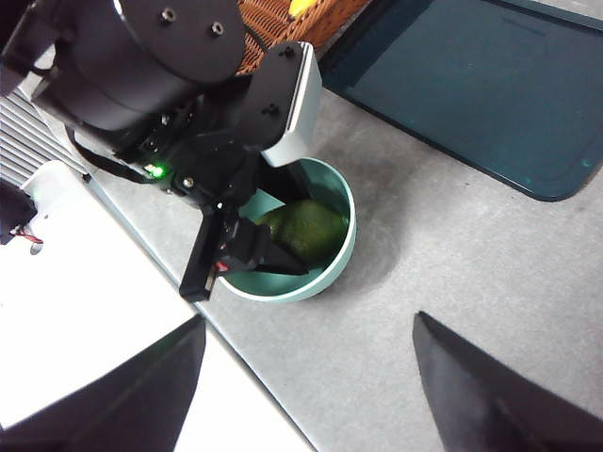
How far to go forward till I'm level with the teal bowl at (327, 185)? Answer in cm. Approx. 21.4 cm
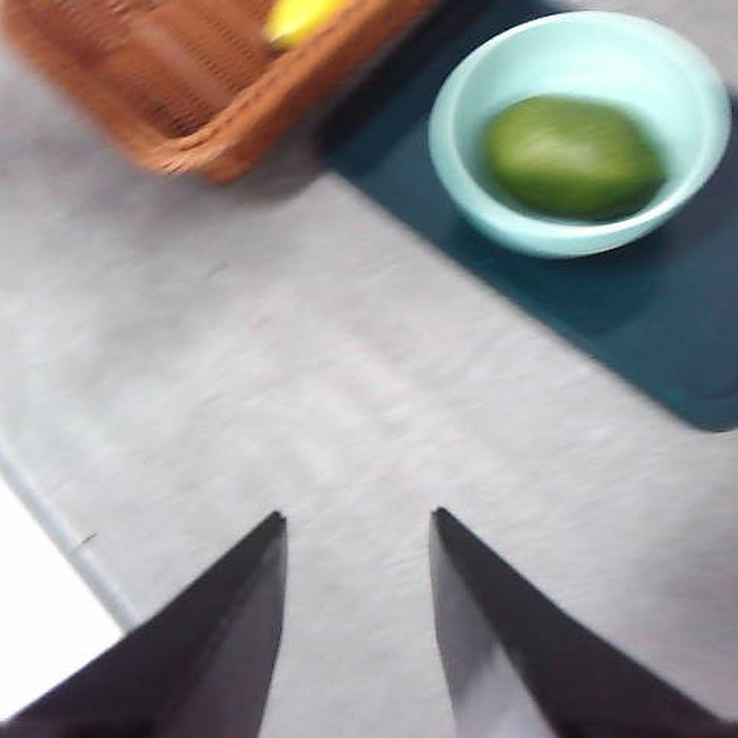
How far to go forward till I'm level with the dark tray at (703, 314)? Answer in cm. Approx. 20.5 cm
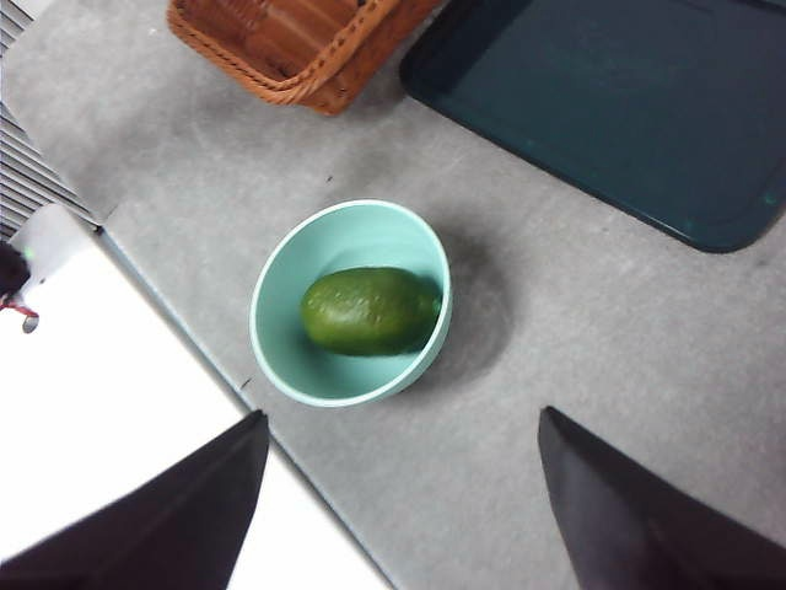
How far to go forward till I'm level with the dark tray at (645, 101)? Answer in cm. Approx. 25.1 cm
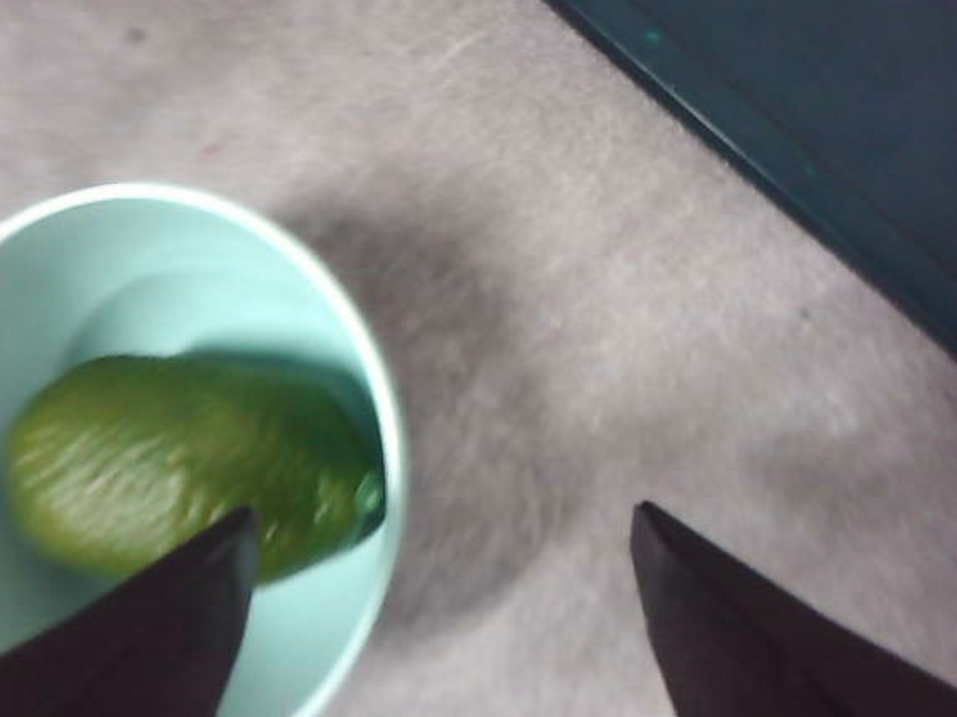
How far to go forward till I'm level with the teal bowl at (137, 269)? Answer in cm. Approx. 7.2 cm
